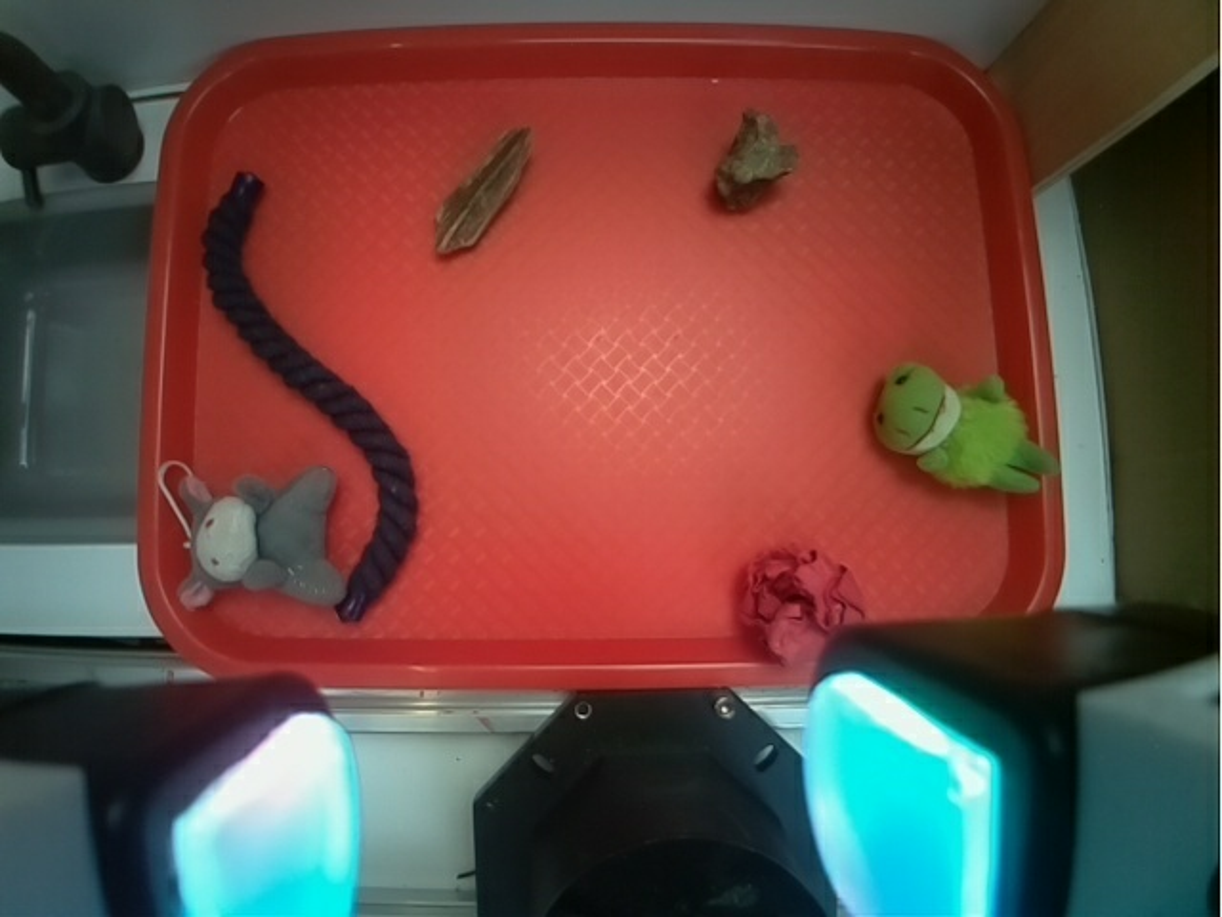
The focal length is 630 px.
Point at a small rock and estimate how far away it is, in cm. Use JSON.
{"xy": [755, 161], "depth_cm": 26.8}
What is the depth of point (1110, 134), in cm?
23.9
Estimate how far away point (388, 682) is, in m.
0.266
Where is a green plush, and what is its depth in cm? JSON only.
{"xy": [949, 430], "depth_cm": 26.3}
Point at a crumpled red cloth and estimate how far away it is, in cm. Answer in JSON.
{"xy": [799, 597], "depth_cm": 26.0}
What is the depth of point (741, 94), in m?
0.300
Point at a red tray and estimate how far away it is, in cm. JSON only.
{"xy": [1022, 287], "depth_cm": 28.4}
